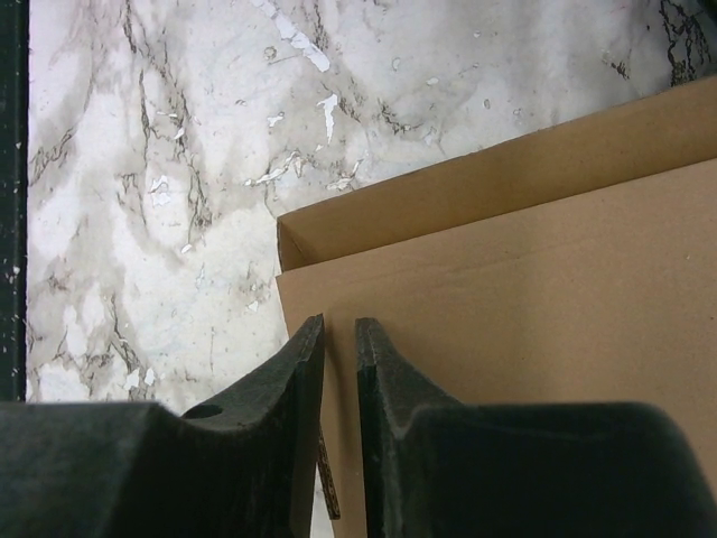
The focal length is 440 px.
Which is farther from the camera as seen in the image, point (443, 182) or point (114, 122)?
point (114, 122)

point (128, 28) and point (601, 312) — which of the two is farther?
point (128, 28)

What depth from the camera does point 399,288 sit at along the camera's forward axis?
148 mm

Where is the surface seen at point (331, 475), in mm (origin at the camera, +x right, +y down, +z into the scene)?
(-10, 72, 155)

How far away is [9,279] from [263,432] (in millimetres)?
263

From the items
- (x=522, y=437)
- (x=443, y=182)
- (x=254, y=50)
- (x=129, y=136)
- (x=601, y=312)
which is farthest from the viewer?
(x=129, y=136)

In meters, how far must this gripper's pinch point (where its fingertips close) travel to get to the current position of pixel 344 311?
0.006

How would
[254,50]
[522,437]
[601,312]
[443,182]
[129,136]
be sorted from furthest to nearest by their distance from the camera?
[129,136] > [254,50] > [443,182] > [601,312] > [522,437]

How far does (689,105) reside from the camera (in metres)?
0.129

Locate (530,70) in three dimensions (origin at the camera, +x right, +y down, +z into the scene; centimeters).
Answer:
(6.4, -7.6, 16.5)

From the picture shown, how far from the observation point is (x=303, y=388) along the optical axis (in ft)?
0.297

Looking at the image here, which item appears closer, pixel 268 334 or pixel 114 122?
pixel 268 334

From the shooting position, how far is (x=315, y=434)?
4.56 inches

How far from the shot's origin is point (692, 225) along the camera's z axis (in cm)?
12.3

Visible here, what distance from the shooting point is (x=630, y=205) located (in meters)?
0.128

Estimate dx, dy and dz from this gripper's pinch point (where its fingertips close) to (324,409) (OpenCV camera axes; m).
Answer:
(-0.006, 0.031, 0.007)

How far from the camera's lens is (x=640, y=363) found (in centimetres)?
12.8

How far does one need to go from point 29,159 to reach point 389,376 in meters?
0.250

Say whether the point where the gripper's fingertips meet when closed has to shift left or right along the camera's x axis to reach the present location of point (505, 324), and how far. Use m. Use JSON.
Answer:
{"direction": "right", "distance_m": 0.052}

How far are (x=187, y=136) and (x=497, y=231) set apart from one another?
0.152 meters

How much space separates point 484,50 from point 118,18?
182 millimetres

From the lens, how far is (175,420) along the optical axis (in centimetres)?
3.7

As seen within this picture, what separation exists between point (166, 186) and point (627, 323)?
20.0 centimetres

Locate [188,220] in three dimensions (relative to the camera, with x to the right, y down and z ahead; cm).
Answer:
(-8.2, -2.4, 20.9)

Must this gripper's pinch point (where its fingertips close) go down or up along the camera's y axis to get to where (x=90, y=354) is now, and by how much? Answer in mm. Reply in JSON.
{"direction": "down", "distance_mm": 25}

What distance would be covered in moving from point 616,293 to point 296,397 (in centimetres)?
10.0

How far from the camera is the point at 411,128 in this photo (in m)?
0.178
